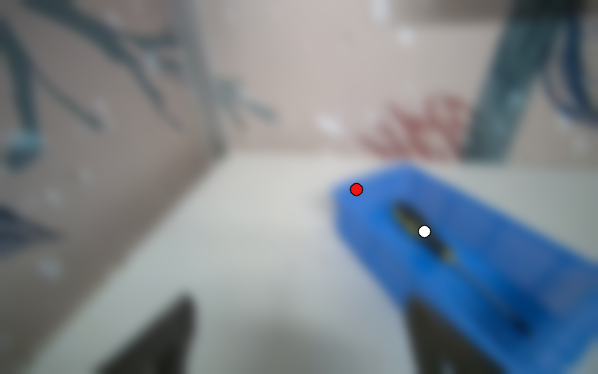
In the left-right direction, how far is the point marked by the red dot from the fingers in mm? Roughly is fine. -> 74 millimeters to the right
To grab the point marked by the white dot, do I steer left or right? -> Right
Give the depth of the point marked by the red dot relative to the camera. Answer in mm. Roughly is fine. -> 266 millimeters
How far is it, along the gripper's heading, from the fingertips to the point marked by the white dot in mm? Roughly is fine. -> 133 millimeters
